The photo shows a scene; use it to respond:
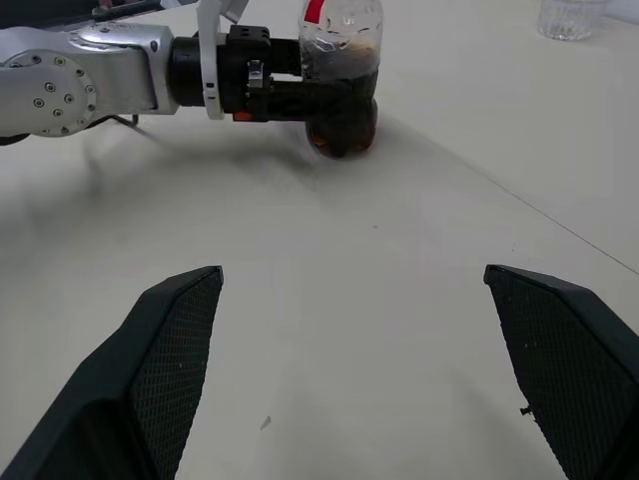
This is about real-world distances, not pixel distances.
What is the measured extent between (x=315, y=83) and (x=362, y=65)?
3.6 centimetres

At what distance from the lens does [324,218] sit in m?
0.29

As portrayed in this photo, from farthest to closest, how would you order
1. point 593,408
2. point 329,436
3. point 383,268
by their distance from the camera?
point 383,268 > point 329,436 > point 593,408

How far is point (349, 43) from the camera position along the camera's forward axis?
261mm

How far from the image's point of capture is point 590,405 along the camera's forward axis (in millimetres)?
66

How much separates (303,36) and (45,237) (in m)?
0.24

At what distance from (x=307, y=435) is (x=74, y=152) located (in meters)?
0.33

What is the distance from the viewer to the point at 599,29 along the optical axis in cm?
50.6

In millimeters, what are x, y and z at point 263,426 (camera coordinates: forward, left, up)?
(185, 23, -88)

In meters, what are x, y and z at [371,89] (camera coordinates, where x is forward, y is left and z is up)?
(0.294, -0.044, 0.113)

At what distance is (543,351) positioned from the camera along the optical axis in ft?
0.26

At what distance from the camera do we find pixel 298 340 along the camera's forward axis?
216 millimetres

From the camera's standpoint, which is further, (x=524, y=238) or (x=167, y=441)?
(x=524, y=238)

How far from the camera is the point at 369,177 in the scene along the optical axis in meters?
0.32

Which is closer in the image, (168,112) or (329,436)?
(329,436)

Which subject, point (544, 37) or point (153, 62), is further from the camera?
point (544, 37)

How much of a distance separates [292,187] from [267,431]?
0.601 feet

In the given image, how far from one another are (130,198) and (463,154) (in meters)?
0.28

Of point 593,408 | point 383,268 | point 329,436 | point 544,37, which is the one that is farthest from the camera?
point 544,37

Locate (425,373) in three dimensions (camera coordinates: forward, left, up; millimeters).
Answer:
(194, -56, -66)

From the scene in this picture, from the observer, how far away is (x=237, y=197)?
1.003 ft

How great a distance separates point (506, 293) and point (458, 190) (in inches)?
8.62

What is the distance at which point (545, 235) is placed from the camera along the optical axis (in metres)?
0.26
